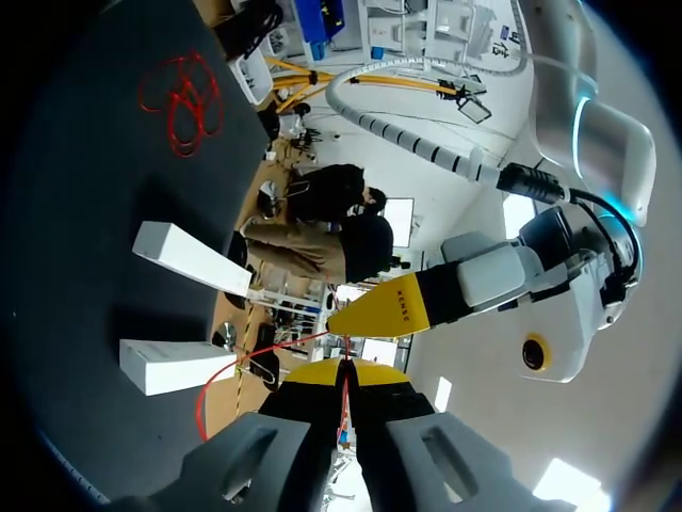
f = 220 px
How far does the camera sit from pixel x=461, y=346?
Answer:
Pixel x=461, y=346 sits about 295.8 cm away.
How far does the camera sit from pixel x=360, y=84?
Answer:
Pixel x=360, y=84 sits about 173.4 cm away.
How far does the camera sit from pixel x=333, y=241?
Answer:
Pixel x=333, y=241 sits about 149.5 cm away.
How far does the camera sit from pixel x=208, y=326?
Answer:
Pixel x=208, y=326 sits about 50.4 cm away.
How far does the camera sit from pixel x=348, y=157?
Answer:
Pixel x=348, y=157 sits about 302.7 cm away.
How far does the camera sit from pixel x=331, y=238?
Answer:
Pixel x=331, y=238 sits about 150.4 cm away.
